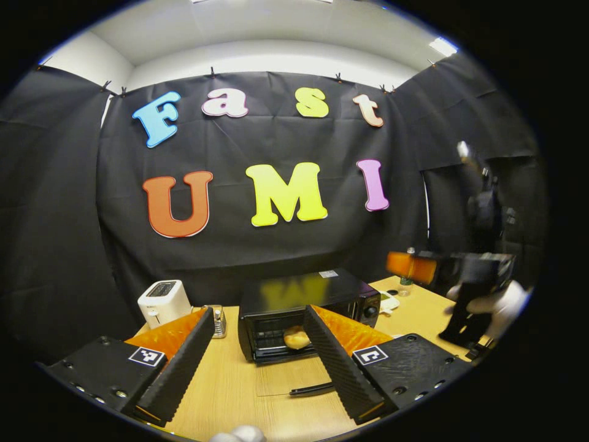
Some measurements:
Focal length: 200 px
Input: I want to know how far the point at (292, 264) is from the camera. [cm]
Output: 77.5 cm
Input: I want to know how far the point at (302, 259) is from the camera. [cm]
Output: 78.7 cm
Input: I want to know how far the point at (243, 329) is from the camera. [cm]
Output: 32.6 cm
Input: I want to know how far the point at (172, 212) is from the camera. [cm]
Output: 65.9 cm
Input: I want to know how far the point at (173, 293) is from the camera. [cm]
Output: 45.0 cm
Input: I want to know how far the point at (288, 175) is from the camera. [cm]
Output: 80.7 cm
